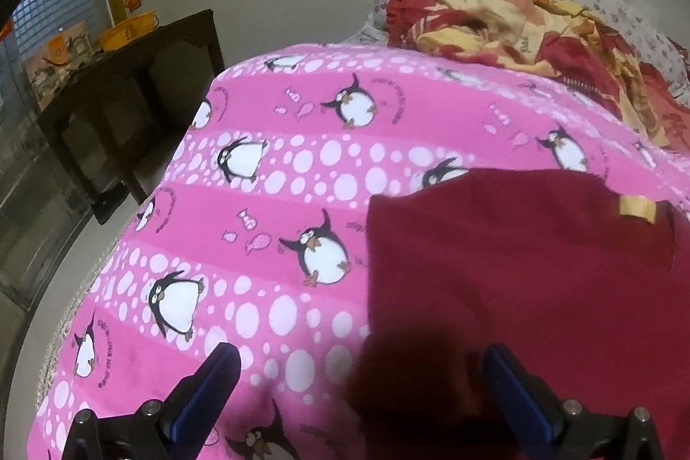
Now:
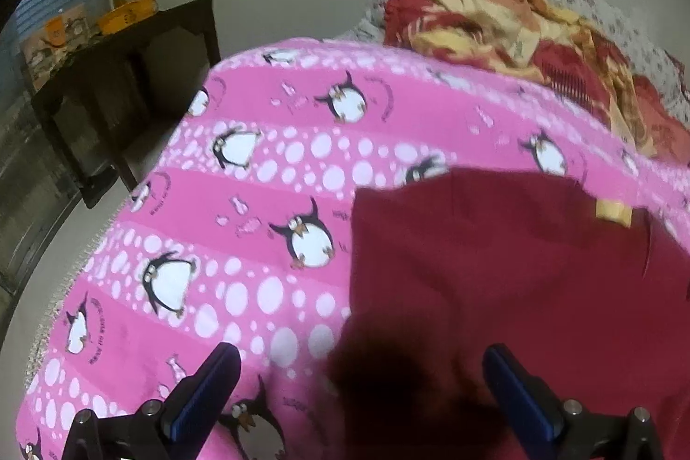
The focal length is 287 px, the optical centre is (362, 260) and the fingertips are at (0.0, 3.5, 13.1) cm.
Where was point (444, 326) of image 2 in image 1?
[470, 342]
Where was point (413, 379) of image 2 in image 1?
[437, 401]
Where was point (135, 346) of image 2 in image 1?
[144, 370]
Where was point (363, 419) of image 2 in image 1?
[385, 445]
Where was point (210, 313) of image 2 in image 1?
[220, 336]
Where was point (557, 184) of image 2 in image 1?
[580, 182]
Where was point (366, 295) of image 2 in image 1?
[386, 312]
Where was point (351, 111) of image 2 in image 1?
[360, 115]
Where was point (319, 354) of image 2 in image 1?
[337, 378]
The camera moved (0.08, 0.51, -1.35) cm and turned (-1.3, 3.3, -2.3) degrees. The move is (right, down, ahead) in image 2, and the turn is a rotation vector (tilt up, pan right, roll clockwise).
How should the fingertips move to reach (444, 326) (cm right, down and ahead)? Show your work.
In image 1: (470, 342)
Lens distortion: too large to triangulate
Depth ≈ 15.7 cm
Right of the camera ≈ 4.7 cm
Down from the camera ≈ 3.7 cm
Offset = (right, down, depth) − fingertips = (4.7, 3.7, 15.7) − (0.0, 3.5, 13.1) = (4.7, 0.2, 2.6) cm
Is that point where the fingertips would close? no
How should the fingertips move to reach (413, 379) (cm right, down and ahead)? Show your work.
In image 1: (437, 401)
Lens distortion: too large to triangulate
Depth ≈ 14.7 cm
Right of the camera ≈ 2.8 cm
Down from the camera ≈ 6.5 cm
Offset = (right, down, depth) − fingertips = (2.8, 6.5, 14.7) − (0.0, 3.5, 13.1) = (2.8, 3.0, 1.6) cm
Is that point where the fingertips would close? no
